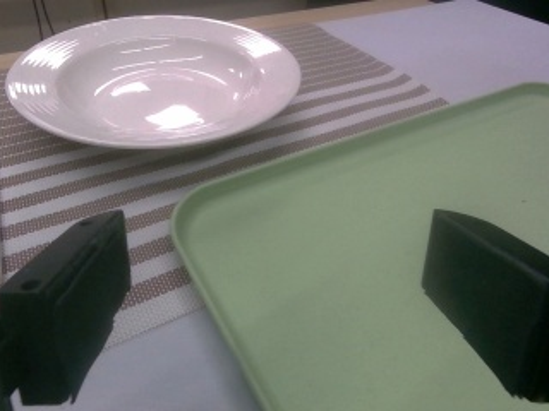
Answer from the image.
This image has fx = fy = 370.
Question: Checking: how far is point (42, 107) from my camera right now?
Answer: Around 0.227 m.

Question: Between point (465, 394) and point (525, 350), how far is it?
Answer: Around 0.107 m.

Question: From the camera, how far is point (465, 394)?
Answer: Around 0.160 m.

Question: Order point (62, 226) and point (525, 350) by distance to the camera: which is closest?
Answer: Point (525, 350).

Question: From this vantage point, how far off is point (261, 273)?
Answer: Around 0.188 m.

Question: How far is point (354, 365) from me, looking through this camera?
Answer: Around 0.162 m.

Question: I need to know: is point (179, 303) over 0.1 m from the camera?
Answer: Yes.

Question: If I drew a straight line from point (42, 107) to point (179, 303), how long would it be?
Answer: Around 0.162 m.

